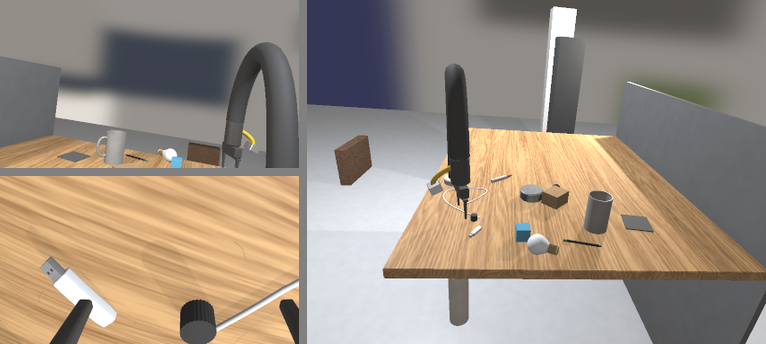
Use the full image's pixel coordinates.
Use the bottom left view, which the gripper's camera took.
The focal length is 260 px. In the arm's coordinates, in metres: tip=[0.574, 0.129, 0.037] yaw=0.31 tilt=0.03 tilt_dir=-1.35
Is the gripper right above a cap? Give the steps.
Cap: at (197, 322)
Going straight down, the gripper lands at: (186, 258)
Error right in the image ≈ 0.006 m
Error up in the image ≈ -0.029 m
Image right, in the arm's axes = (cos(yaw), sin(yaw)) = (cos(0.31), sin(0.31)) = (0.952, 0.305)
Image up, in the arm's axes = (-sin(yaw), cos(yaw)) = (-0.305, 0.952)
Move = error right × image right + error up × image up = 0.006 × (0.952, 0.305) + (-0.029) × (-0.305, 0.952) = (0.015, -0.026) m
New position = tip + move = (0.574, 0.129) + (0.015, -0.026) = (0.589, 0.103) m
Length of the move = √(0.015² + (-0.026)²) = 0.030 m
Lined up (within 0.02 m)? 0.030 ≥ 0.02, so no
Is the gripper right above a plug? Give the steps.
Plug: at (78, 291)
Going straight down, the gripper lands at: (186, 258)
Error right in the image ≈ -0.060 m
Error up in the image ≈ -0.017 m
Image right, in the arm's axes = (cos(yaw), sin(yaw)) = (cos(0.31), sin(0.31)) = (0.952, 0.305)
Image up, in the arm's axes = (-sin(yaw), cos(yaw)) = (-0.305, 0.952)
Move = error right × image right + error up × image up = -0.060 × (0.952, 0.305) + (-0.017) × (-0.305, 0.952) = (-0.052, -0.034) m
New position = tip + move = (0.574, 0.129) + (-0.052, -0.034) = (0.522, 0.095) m
Length of the move = √((-0.052)² + (-0.034)²) = 0.062 m
Lined up (within 0.02 m)? 0.062 ≥ 0.02, so no
